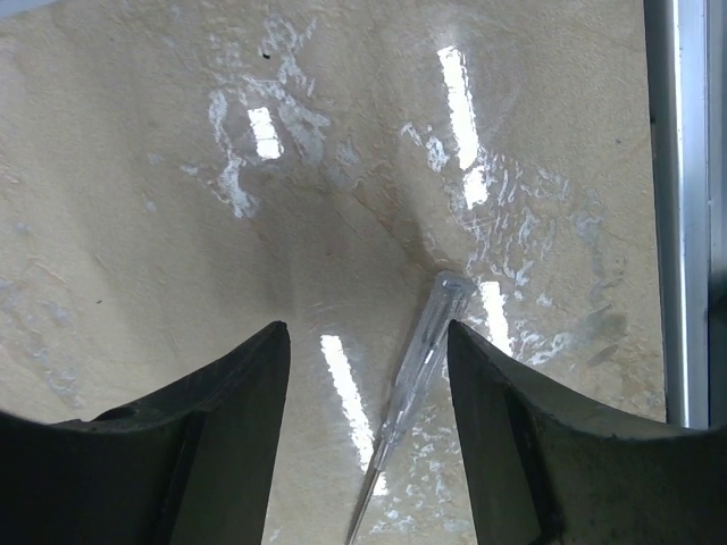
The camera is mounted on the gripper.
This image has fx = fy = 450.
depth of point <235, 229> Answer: about 15.0 centimetres
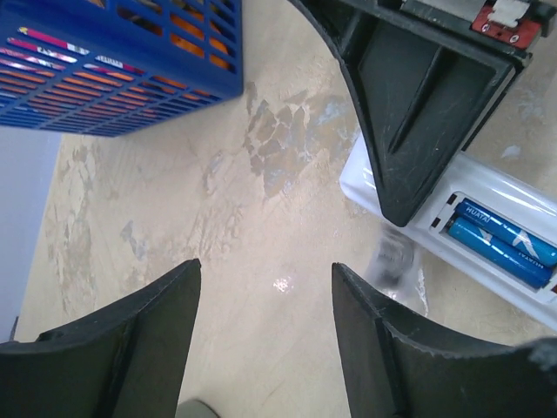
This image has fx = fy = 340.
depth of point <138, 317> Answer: about 8.4 centimetres
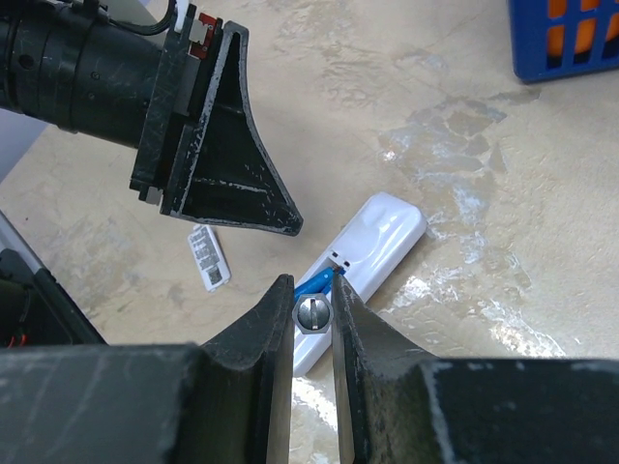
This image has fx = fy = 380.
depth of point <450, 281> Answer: about 23.4 centimetres
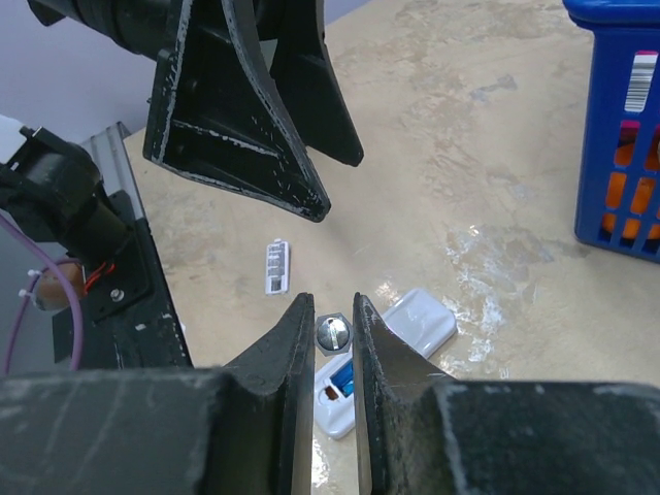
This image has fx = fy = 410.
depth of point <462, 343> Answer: about 31.4 centimetres
